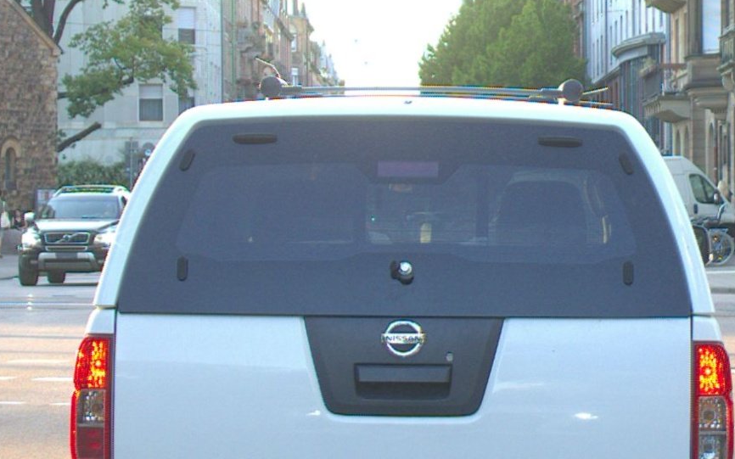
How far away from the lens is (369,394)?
7.41 meters

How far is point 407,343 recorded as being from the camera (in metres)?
7.16

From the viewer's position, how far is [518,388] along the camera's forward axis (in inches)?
288

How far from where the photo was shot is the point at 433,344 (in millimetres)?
7320

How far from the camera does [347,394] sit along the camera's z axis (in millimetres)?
7352

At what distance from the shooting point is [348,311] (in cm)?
738

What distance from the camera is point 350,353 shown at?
24.3ft

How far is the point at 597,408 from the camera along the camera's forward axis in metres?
7.32

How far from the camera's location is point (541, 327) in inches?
287
